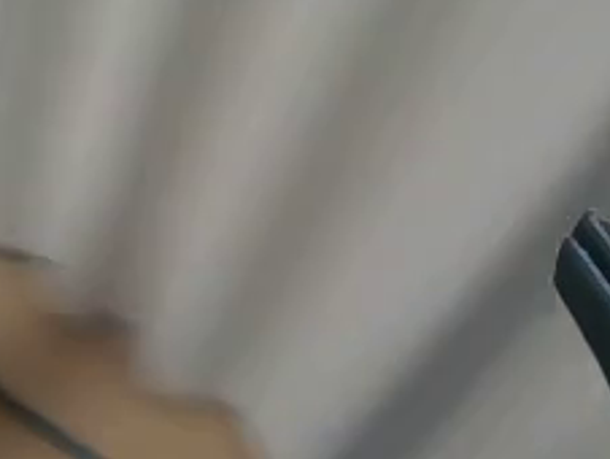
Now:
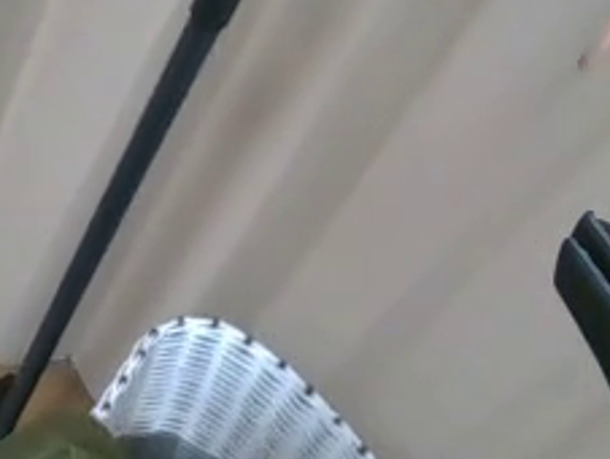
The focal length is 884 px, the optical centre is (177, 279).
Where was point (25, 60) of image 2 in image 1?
[397, 194]
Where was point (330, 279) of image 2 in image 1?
out of view
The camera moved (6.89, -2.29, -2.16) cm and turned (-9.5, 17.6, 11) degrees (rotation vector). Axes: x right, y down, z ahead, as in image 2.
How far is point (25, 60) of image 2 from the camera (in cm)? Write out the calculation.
Match in image 1: (397, 194)
Lens distortion: small
With the camera's turn undone = (397, 194) rotated by (9.5, -17.6, -11) degrees = (90, 31)
Shift in x = 90 - 25 = 65 px
Pixels from centre = 90 - 177 = -87 px
Depth = (focal length * move right - pixels from centre * move ahead) / shift = (884 * 6.89 - (-87) * (-2.16)) / 65 = (6090.76 - 187.92) / 65 = 5902.84 / 65 = 90.8 cm
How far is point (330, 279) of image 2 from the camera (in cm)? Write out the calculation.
Match in image 1: out of view, so can't triangulate
Depth: about 108.2 cm
